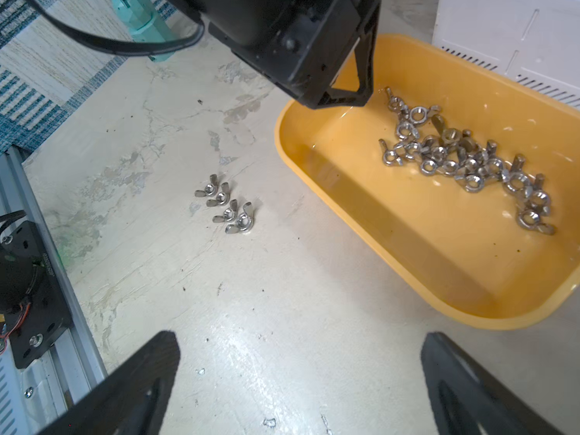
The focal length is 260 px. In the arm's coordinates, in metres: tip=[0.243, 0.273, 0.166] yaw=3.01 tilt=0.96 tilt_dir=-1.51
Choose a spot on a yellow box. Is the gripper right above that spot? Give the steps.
Yellow box: pixel (496, 274)
Where the gripper would land: (345, 347)
Error right in the image: about 0.128 m
Error up in the image: about 0.051 m
Image right, in the arm's axes = (cos(yaw), sin(yaw)) = (cos(3.01), sin(3.01)) = (-0.991, 0.131)
Image up, in the arm's axes = (-sin(yaw), cos(yaw)) = (-0.131, -0.991)
Move = error right * image right + error up * image up = 0.128 * (-0.991, 0.131) + 0.051 * (-0.131, -0.991) = (-0.134, -0.034) m
New position = tip + move = (0.243, 0.273) + (-0.134, -0.034) = (0.109, 0.239) m
Distance to move = sqrt((-0.134)^2 + (-0.034)^2) = 0.138 m
Lined up (within 0.02 m)? 0.138 >= 0.02, so no
